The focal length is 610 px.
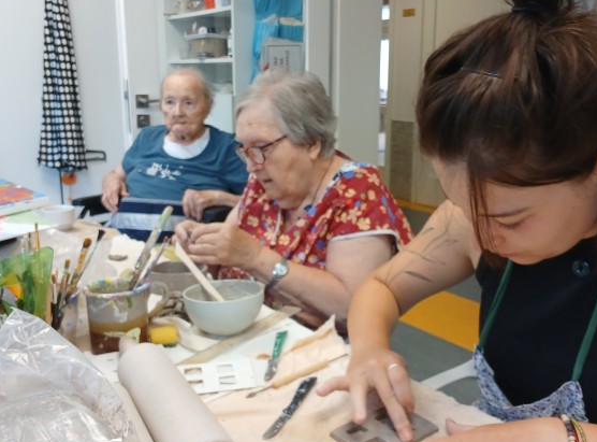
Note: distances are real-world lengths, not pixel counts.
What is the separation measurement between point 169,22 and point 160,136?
2.98ft

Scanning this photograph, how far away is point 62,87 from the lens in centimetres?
364

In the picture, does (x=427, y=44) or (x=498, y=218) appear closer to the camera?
(x=498, y=218)

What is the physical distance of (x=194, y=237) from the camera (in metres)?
1.45

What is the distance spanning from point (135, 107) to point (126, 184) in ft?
2.16

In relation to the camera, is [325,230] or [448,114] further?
[325,230]

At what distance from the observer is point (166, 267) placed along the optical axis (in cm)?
139

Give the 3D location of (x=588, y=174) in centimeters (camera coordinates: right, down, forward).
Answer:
(37, -6, 76)

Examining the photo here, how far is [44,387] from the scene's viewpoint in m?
0.65

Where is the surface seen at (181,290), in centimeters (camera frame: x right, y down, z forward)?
(-25, 15, 131)

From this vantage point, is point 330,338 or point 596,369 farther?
point 330,338

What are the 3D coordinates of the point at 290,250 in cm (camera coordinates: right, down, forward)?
(-2, 8, 160)

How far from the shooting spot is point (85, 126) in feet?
12.7

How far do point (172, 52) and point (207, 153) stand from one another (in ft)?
3.42

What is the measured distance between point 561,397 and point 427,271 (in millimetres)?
353

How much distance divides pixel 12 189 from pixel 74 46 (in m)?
2.08

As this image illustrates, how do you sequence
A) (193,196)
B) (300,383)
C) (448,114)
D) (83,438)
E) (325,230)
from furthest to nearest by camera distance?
(193,196) > (325,230) > (300,383) > (448,114) > (83,438)

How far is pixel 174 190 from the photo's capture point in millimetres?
2675

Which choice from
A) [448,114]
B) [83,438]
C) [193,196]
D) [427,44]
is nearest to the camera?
[83,438]

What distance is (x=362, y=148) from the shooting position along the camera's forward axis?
11.6ft

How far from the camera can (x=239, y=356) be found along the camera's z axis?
1.06 meters

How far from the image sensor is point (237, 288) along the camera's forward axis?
1.26 metres

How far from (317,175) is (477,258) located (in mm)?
620
